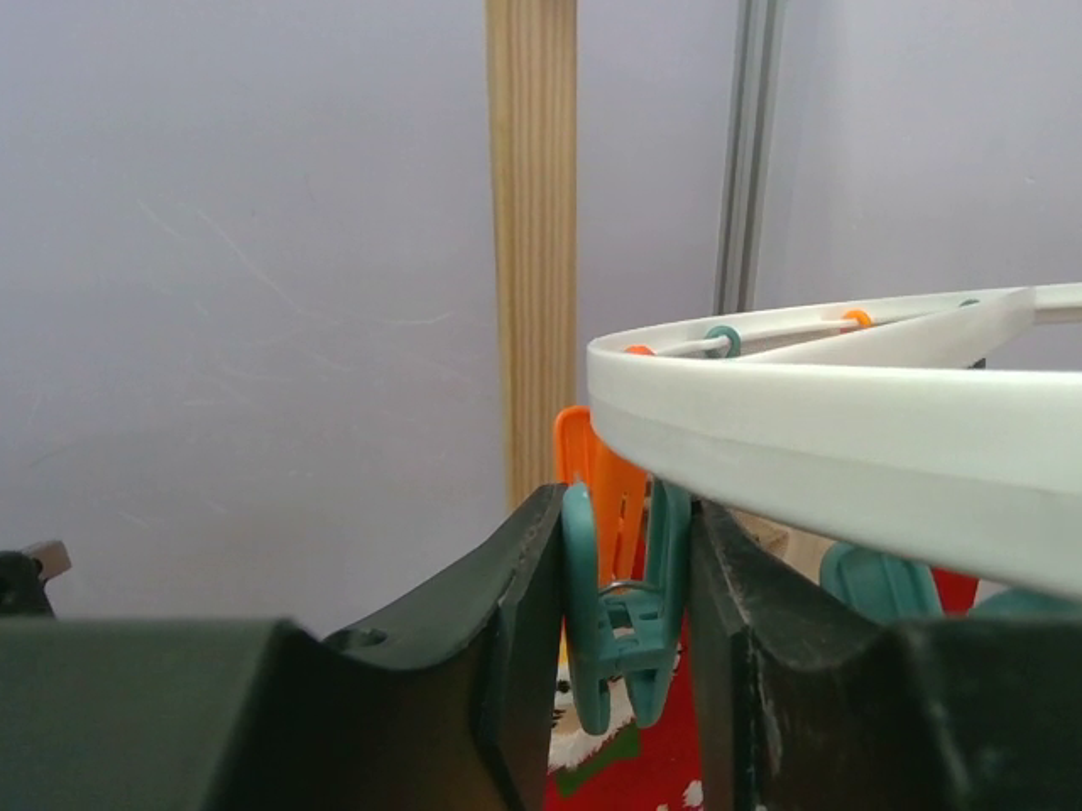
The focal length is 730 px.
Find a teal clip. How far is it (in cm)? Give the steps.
Location: (626, 615)
Edge pixels: (565, 607), (683, 607)
Span in the image = 683 - 565 = 118 px
True span ~ 2.1 cm
Distance from the camera = focal length * true span / span in the image = 730 * 2.1 / 118 = 13.0 cm
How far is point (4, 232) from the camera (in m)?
0.485
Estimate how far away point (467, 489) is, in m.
0.716
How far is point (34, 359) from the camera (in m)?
0.521
